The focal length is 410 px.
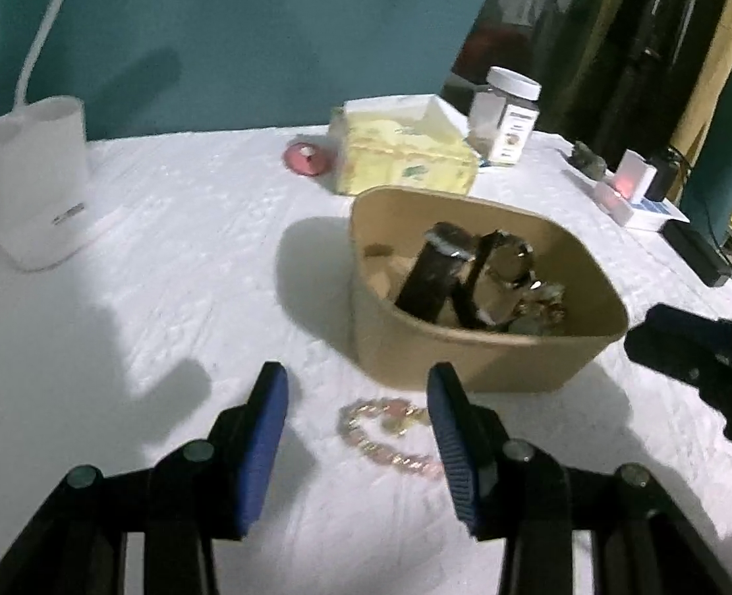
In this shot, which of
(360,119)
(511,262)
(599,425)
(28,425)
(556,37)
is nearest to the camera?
(28,425)

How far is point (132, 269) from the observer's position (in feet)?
0.71

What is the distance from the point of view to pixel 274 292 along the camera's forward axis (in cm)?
23.4

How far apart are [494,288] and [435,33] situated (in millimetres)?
289

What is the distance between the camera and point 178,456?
0.245 ft

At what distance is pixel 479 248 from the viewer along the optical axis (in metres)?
0.26

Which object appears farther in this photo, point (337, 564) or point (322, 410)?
point (322, 410)

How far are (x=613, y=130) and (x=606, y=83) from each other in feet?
0.50

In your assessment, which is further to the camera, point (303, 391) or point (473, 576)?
point (303, 391)

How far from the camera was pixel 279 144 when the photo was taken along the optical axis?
14.71 inches

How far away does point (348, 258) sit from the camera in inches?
10.79

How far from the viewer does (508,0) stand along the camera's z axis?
1022 mm

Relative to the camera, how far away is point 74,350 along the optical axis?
0.17 m

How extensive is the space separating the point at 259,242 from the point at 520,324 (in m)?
0.18

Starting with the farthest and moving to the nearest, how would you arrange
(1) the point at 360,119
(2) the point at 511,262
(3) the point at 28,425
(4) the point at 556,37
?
(4) the point at 556,37, (1) the point at 360,119, (2) the point at 511,262, (3) the point at 28,425

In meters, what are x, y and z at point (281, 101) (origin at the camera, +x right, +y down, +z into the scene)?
(-0.086, -0.199, 0.373)

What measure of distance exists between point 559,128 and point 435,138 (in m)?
1.08

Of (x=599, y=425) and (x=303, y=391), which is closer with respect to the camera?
(x=303, y=391)

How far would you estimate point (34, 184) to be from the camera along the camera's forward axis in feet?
0.62

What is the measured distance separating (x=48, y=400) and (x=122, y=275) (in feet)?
0.30

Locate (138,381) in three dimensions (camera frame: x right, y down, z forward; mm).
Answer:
(-108, 42, 168)

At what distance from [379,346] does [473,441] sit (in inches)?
4.06

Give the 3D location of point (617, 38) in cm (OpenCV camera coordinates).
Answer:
(75.0, -74.1, 83.6)
